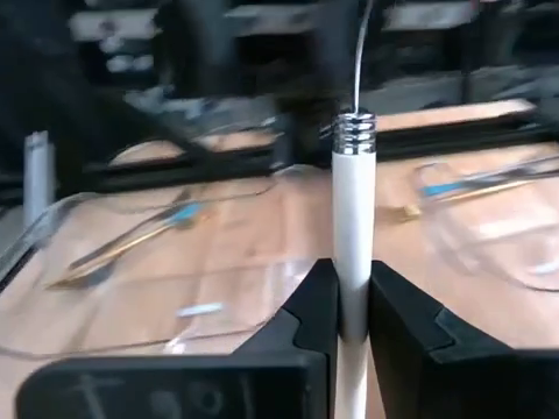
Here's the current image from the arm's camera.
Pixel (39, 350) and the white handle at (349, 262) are 15.1 inches apart.
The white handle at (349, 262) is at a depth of 3.5 inches.
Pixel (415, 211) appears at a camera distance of 17.5 inches.
